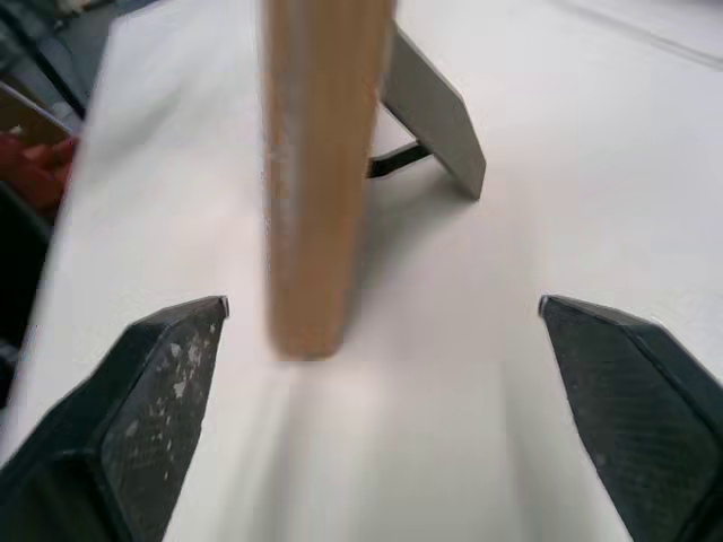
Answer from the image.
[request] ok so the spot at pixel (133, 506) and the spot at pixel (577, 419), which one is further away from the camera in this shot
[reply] The spot at pixel (577, 419)
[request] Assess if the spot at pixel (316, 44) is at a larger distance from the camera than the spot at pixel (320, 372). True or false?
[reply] False
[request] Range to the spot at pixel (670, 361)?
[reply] 0.066 meters
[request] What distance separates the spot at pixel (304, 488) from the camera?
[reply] 0.150 meters
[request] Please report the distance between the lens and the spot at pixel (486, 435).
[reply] 0.142 meters
